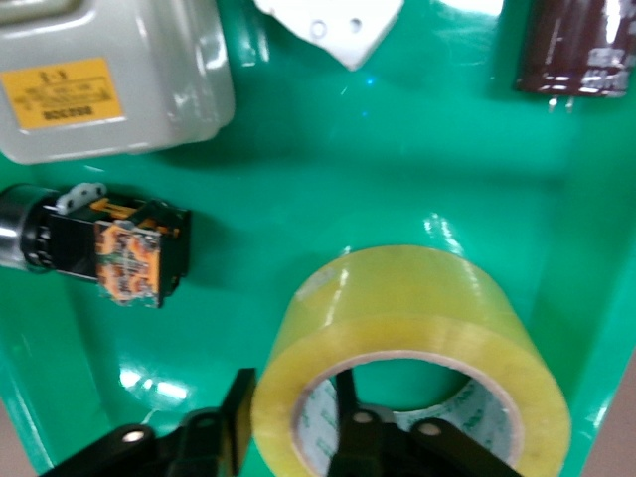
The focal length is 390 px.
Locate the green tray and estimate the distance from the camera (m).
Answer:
(397, 160), 0.142 m

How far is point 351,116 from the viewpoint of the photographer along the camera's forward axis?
13.7 centimetres

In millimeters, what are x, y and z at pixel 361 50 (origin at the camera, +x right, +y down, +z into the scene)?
(10, -49, 98)

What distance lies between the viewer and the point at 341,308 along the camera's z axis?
12.4 centimetres

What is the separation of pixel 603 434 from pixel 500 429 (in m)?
0.088

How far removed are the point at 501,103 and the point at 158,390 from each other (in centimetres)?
21.2

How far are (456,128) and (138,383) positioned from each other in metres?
0.202

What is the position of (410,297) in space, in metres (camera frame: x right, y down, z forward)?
(0.028, 0.017, 0.120)

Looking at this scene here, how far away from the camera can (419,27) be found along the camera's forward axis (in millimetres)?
123

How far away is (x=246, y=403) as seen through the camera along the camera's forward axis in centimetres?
14.1

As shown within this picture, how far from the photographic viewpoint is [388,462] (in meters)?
0.105

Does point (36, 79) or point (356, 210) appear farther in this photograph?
point (356, 210)

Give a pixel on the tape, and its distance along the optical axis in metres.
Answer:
[417,328], 0.112 metres

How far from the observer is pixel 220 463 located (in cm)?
9.2

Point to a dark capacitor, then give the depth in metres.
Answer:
(576, 55), 0.101 metres

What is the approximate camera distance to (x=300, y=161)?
5.77 inches

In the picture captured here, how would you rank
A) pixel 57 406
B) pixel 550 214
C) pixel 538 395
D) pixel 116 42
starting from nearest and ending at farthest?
pixel 116 42 → pixel 538 395 → pixel 550 214 → pixel 57 406

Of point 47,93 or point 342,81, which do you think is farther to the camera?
point 342,81

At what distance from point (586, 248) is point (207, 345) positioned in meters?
0.168

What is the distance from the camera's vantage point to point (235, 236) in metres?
0.164
